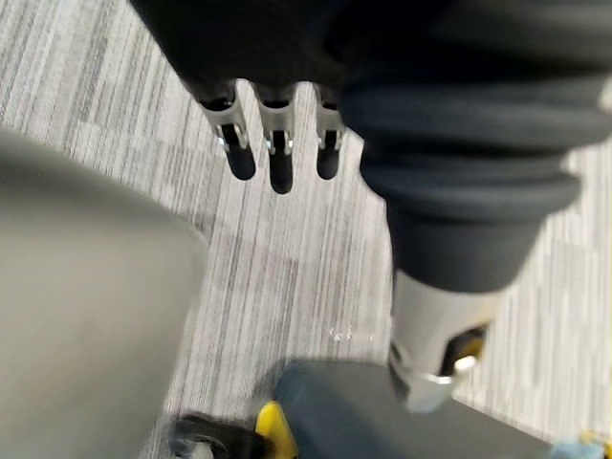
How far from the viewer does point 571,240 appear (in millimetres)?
878

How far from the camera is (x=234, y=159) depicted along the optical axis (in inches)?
7.06

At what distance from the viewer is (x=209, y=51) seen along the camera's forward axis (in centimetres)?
6.2

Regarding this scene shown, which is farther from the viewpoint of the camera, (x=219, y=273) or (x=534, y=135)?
(x=219, y=273)

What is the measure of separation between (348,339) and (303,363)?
0.352 feet

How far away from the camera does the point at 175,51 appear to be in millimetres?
63

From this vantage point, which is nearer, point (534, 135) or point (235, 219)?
point (534, 135)

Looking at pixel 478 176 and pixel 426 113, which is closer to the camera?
pixel 426 113

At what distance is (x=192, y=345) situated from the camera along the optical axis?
0.487m

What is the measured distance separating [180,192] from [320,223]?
26.3 centimetres

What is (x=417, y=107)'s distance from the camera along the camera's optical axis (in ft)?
0.183

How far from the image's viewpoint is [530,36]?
0.063m

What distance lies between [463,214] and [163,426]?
574 mm

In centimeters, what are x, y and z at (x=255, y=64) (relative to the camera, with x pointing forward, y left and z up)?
(6.5, 1.3, 3.9)

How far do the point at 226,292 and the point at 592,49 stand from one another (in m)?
0.515

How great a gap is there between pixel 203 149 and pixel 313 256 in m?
0.282

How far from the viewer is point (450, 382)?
146mm

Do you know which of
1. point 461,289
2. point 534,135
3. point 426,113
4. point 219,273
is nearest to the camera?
point 426,113

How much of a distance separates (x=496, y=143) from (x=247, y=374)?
538 millimetres

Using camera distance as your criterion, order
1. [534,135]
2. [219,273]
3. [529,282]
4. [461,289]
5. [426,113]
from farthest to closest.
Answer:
[529,282] > [219,273] > [461,289] > [534,135] > [426,113]

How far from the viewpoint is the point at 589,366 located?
0.863 m

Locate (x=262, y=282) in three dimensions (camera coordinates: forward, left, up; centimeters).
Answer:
(53.3, 9.7, -8.2)

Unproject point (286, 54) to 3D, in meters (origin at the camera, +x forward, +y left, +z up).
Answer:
(0.061, 0.006, 0.039)
